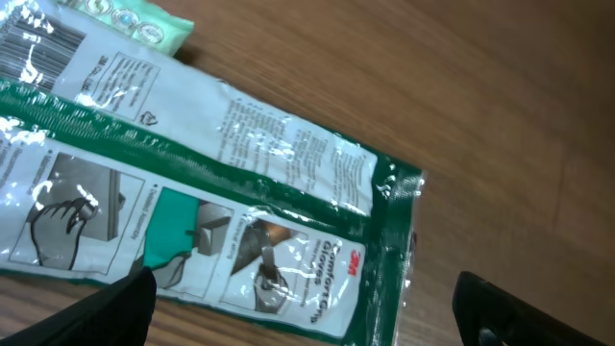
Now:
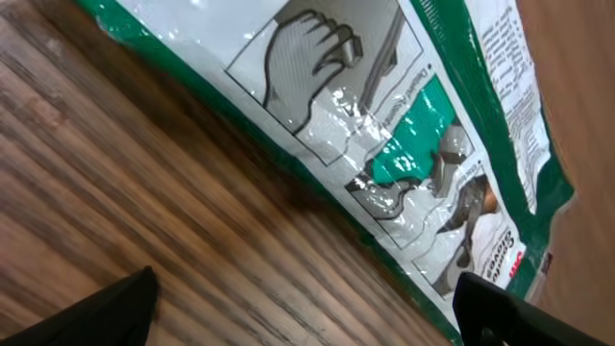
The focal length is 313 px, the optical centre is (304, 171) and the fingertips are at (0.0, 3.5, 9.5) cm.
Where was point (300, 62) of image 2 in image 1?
[56, 232]
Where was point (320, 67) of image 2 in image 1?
[70, 228]
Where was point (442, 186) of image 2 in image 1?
[212, 246]
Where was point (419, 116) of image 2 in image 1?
[164, 215]
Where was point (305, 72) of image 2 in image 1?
[62, 235]
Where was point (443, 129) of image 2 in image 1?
[193, 211]
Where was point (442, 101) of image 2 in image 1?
[180, 198]
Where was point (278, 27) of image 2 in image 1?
[31, 224]
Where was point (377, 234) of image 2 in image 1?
[178, 296]
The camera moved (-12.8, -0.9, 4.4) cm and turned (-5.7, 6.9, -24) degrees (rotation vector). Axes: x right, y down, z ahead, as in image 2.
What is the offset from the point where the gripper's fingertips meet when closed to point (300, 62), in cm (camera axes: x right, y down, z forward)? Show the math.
In image 1: (56, 232)
Lens distortion: small
Corrected for the turn = (56, 232) rotated by (5.7, -6.9, 24) degrees = (-9, 80)
Shift in x = -9 - 300 = -309 px
Pixels from centre = -9 - 304 = -313 px
Depth = (focal length × move right - pixels from centre × move ahead) / shift = (313 × (-12.8) - (-313) × 4.4) / (-309) = (-4006.4 - (-1377.2)) / (-309) = -2629.2 / (-309) = 8.5 cm
Right of the camera = (x - centre x) × depth / focal length = (300 - 304) × 8.5 / 313 = -0.1 cm
Down from the camera = (y - centre y) × depth / focal length = (62 - 171) × 8.5 / 313 = -3.0 cm
From the fingertips = (right, down, depth) - fingertips = (-0.1, -3.0, 8.5) - (0.0, 3.5, 9.5) = (-0.1, -6.5, -1.0) cm
Between the fingers? no
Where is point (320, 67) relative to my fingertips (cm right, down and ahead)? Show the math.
In image 1: (70, 228)
Lens distortion: small
Corrected for the turn = (70, 228) rotated by (5.7, -6.9, 24) degrees = (8, 83)
Shift in x = 8 - 320 = -312 px
Pixels from centre = 8 - 304 = -296 px
Depth = (focal length × move right - pixels from centre × move ahead) / shift = (313 × (-12.8) - (-296) × 4.4) / (-312) = (-4006.4 - (-1302.4)) / (-312) = -2704 / (-312) = 8.7 cm
Right of the camera = (x - centre x) × depth / focal length = (320 - 304) × 8.7 / 313 = 0.4 cm
Down from the camera = (y - centre y) × depth / focal length = (67 - 171) × 8.7 / 313 = -2.9 cm
From the fingertips = (right, down, depth) - fingertips = (0.4, -2.9, 8.7) - (0.0, 3.5, 9.5) = (0.4, -6.4, -0.8) cm
Between the fingers? no
